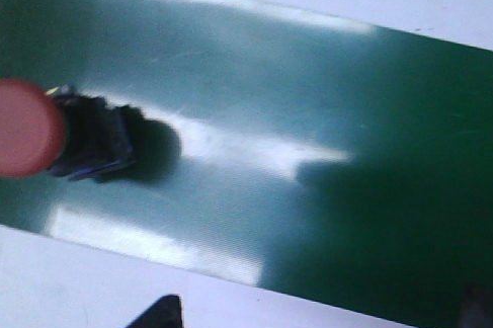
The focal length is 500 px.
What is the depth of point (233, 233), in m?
0.261
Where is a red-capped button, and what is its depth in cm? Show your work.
Location: (30, 118)
Opposite edges: (31, 83), (31, 174)
Apparent size = 174 - 83 = 91 px
Actual size ~ 3.1 cm
Depth = focal length * actual size / apparent size = 500 * 3.1 / 91 = 17.0 cm
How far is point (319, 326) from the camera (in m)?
0.334
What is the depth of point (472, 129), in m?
0.255
